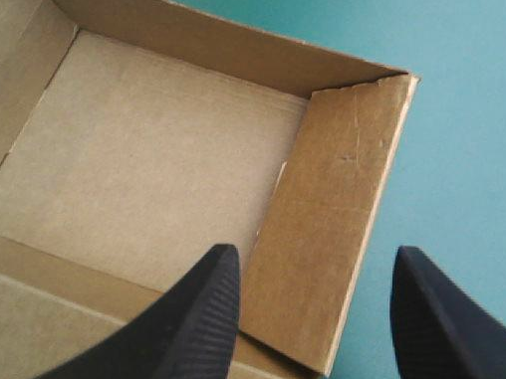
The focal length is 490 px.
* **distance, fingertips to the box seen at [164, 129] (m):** 0.296
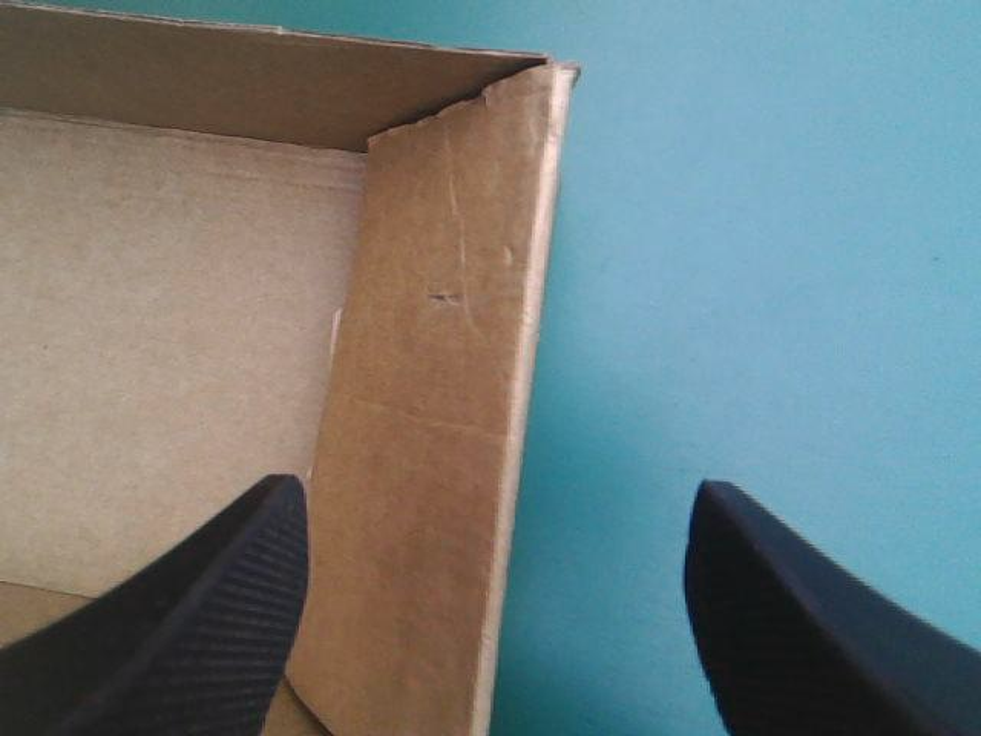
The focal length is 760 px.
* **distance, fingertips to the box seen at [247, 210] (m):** 0.209
